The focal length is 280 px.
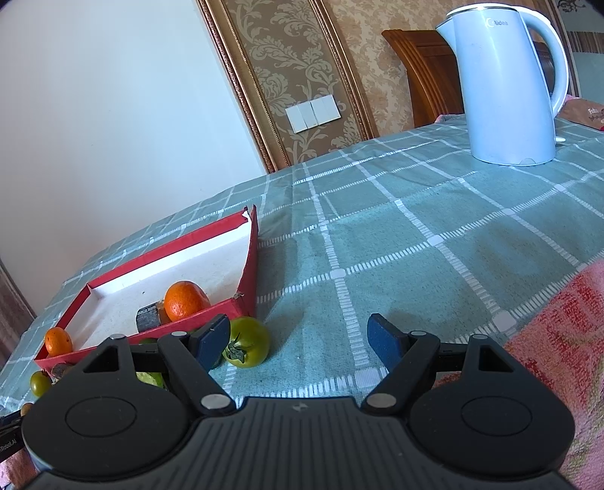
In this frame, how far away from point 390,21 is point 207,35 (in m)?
0.72

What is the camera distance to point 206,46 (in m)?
0.73

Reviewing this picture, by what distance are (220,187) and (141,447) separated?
955mm

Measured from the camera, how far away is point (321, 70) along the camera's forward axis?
2.610 ft

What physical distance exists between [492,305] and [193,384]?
0.557ft

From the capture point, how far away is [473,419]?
1.72 inches

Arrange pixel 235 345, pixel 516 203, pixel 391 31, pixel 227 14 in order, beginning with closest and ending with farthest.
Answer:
pixel 235 345 < pixel 516 203 < pixel 227 14 < pixel 391 31

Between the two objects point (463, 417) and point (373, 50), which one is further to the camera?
point (373, 50)

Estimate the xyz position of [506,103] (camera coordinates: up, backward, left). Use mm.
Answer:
(190, -252, -265)

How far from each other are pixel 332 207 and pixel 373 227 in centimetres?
9.2

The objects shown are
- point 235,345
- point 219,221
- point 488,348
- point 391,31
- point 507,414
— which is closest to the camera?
point 507,414

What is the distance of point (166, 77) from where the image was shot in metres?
0.73

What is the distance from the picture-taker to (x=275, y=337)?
0.20m

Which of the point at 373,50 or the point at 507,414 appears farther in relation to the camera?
the point at 373,50

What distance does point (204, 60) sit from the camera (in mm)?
746

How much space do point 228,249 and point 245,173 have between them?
2.131 ft

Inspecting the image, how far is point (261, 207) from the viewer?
46.3 centimetres

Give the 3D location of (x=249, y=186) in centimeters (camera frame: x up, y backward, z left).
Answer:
(14.8, -62.6, 11.3)

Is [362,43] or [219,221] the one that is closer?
[219,221]

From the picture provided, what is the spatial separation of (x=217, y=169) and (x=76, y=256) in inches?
25.43

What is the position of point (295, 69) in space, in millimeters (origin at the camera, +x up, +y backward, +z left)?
(583, -772, 11)

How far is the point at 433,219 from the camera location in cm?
25.3

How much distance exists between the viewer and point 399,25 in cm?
83.5
